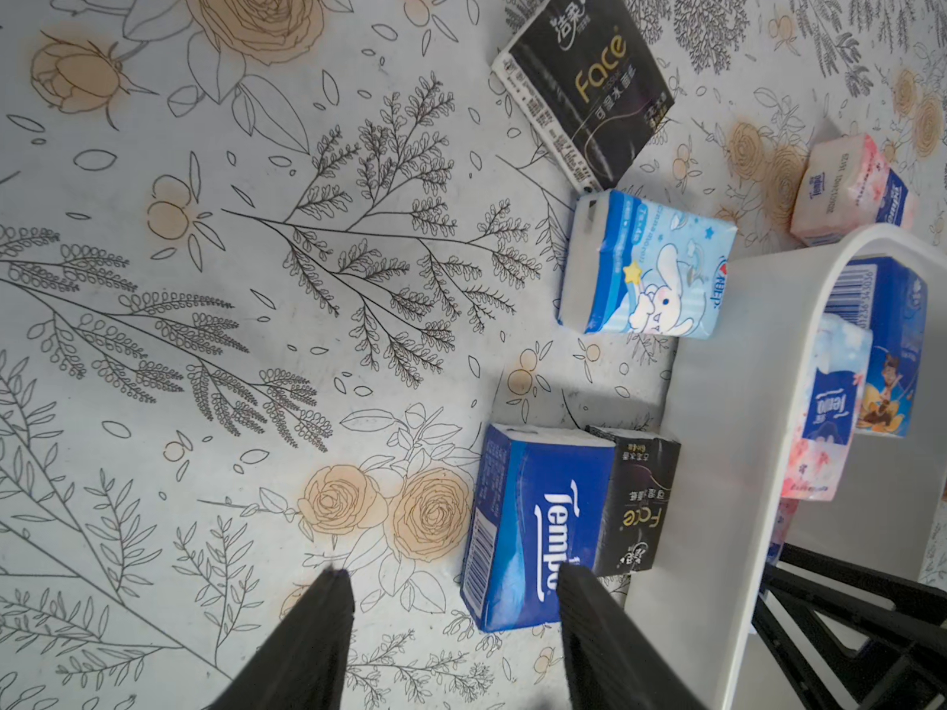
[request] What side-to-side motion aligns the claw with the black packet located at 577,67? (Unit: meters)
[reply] 0.046 m right
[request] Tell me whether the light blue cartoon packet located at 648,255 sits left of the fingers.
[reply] No
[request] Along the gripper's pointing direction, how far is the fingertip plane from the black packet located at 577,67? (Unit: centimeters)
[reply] ~10.8 cm
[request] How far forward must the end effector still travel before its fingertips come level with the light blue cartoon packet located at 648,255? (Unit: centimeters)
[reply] ~9.9 cm
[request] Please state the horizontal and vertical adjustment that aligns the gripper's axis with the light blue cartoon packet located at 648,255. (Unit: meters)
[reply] 0.081 m right / 0.049 m up
